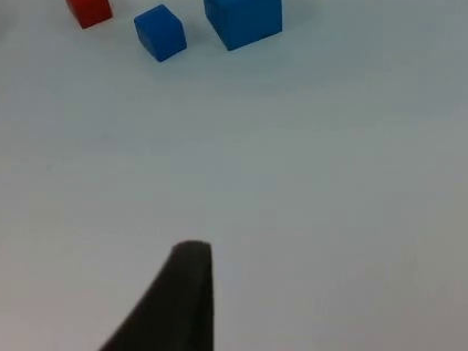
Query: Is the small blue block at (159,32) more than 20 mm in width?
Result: yes
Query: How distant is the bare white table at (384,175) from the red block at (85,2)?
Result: ~280 mm
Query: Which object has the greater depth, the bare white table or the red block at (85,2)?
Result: the red block
